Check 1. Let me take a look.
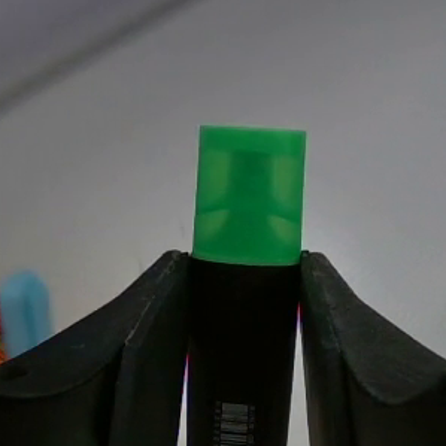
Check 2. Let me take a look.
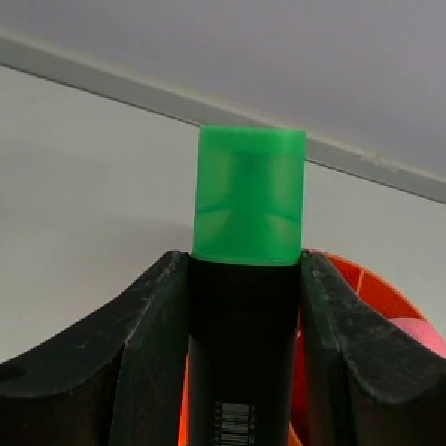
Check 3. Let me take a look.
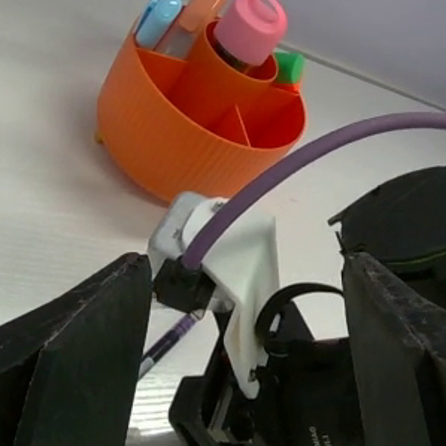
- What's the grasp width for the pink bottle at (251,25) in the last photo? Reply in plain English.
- The estimated width of the pink bottle at (251,25) in the last photo is 1.9 inches.
